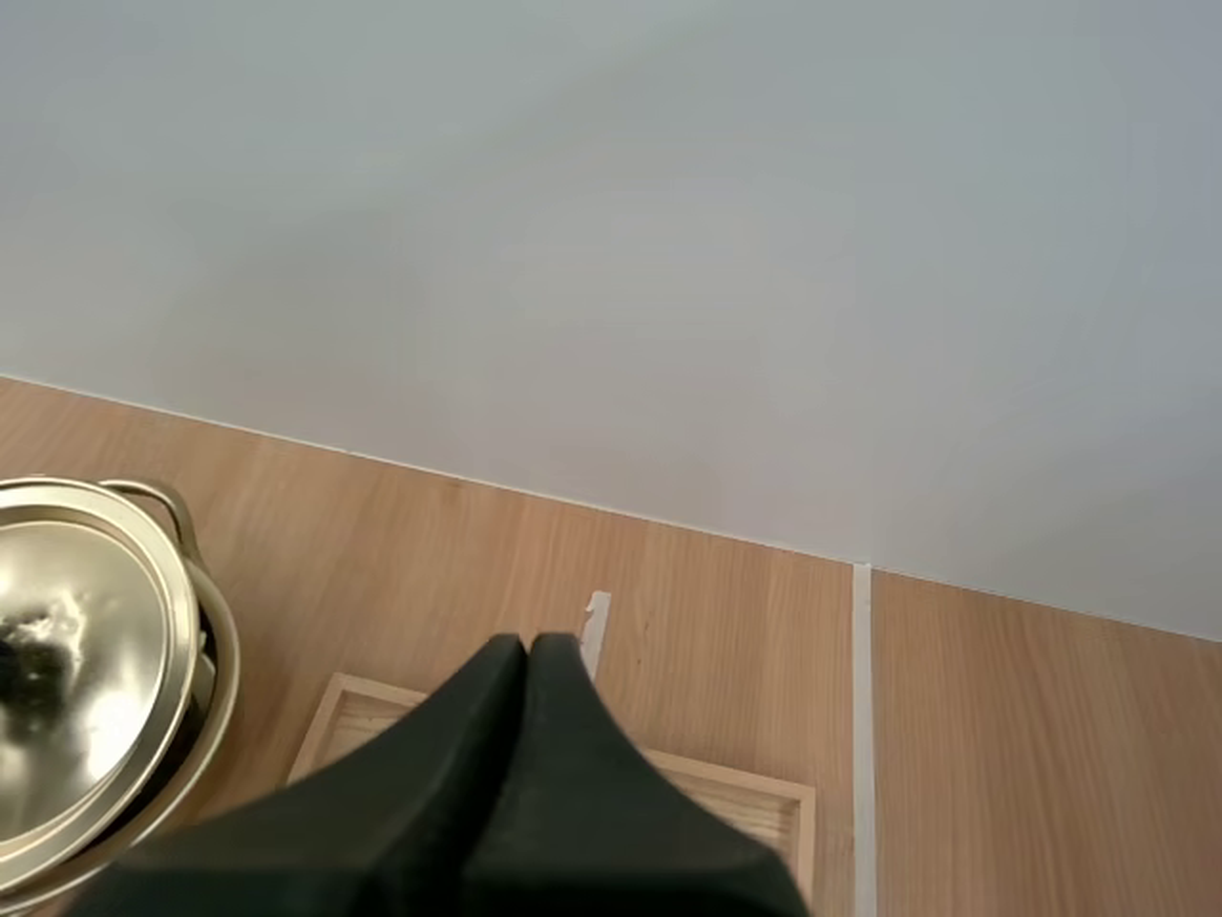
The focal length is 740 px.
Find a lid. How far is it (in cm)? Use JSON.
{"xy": [100, 612], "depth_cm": 32.6}
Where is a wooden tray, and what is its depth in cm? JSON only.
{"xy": [770, 810], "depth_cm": 38.8}
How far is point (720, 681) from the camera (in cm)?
43.5
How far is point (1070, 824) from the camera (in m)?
0.408
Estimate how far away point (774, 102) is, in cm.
25.6
